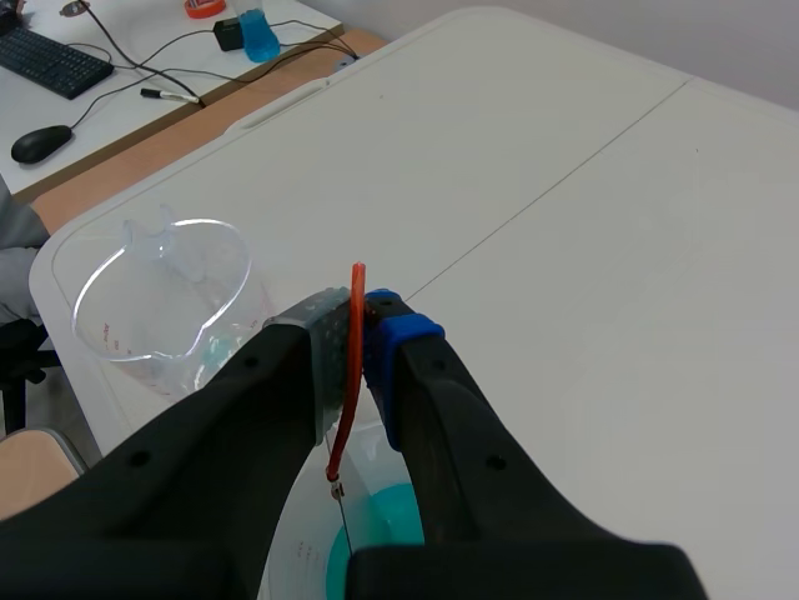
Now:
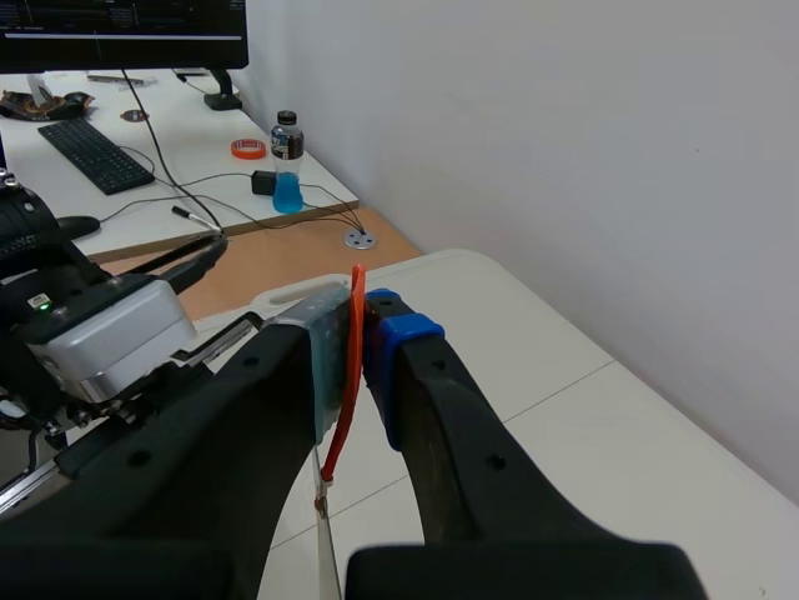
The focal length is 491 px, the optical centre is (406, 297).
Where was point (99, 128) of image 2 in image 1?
[41, 32]
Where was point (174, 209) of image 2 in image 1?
[142, 92]
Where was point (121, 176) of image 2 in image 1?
[78, 75]
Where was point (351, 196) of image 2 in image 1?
[332, 21]
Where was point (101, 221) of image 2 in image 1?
[72, 127]
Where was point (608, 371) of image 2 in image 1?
[685, 94]
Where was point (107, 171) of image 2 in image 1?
[63, 74]
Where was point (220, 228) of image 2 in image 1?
[197, 97]
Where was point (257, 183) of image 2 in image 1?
[223, 36]
